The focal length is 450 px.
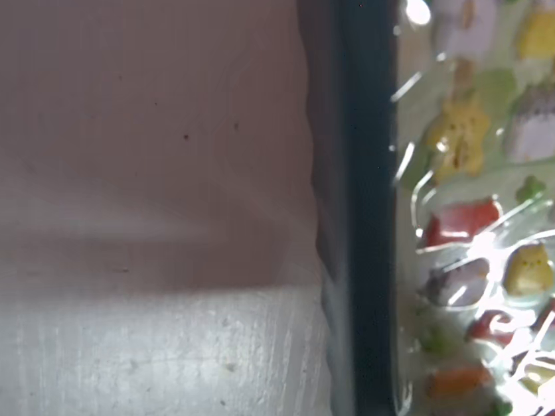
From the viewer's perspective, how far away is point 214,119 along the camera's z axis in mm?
108

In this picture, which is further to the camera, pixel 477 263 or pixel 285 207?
pixel 285 207

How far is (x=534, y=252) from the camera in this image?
0.246 feet

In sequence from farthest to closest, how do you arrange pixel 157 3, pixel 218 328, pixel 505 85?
1. pixel 218 328
2. pixel 157 3
3. pixel 505 85

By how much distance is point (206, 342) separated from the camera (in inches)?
4.90

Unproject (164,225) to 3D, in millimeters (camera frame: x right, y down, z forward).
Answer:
(-24, 4, 113)

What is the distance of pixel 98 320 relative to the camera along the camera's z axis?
0.384 ft

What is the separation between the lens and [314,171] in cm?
11.6

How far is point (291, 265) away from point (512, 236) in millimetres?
62

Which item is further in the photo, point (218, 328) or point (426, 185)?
point (218, 328)

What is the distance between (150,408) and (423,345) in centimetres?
7.7

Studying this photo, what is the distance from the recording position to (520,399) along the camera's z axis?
0.273 ft

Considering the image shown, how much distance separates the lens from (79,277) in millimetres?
113

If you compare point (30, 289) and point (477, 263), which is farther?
point (30, 289)

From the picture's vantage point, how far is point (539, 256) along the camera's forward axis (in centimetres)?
7.5

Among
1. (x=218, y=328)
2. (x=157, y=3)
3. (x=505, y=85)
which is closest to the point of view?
(x=505, y=85)

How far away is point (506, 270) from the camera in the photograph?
0.252 ft

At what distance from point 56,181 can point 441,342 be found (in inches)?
3.29

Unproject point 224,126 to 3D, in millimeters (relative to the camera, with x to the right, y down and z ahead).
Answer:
(-11, -17, 109)

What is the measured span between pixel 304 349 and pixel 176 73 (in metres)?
0.076

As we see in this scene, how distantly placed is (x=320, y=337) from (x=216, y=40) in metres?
0.079

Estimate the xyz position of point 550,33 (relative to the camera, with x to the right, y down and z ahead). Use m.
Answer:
(0.043, -0.026, 0.062)
